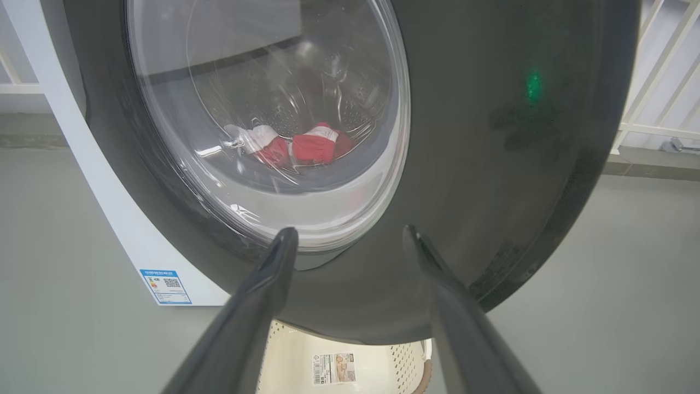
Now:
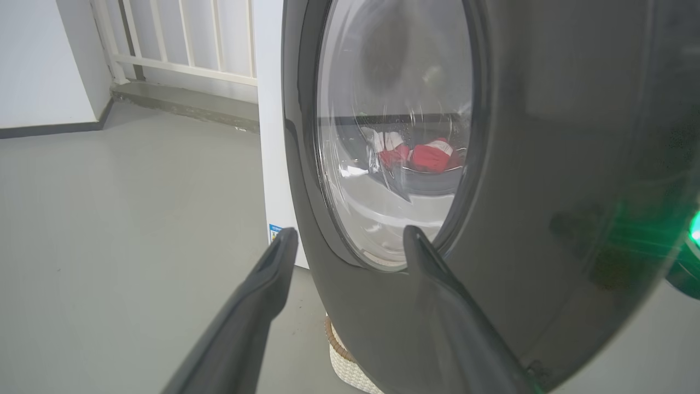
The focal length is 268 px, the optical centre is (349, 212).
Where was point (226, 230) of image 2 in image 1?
[98, 285]
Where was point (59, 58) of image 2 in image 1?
out of view
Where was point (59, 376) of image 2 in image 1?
out of view
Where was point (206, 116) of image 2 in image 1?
[54, 142]
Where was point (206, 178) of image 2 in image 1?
[63, 222]
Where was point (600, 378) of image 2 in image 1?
[524, 323]
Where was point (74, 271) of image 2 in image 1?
out of view
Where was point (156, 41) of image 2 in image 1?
out of view
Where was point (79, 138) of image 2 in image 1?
out of view
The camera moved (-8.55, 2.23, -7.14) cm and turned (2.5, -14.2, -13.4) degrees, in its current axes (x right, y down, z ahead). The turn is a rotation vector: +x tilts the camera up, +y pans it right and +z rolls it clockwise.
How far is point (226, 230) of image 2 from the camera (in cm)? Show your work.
Match in image 1: (98, 285)
Lens distortion: too large to triangulate
Estimated depth ≈ 81.7 cm
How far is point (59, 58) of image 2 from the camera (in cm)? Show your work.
Match in image 1: out of view, so can't triangulate
Estimated depth ≈ 108.1 cm
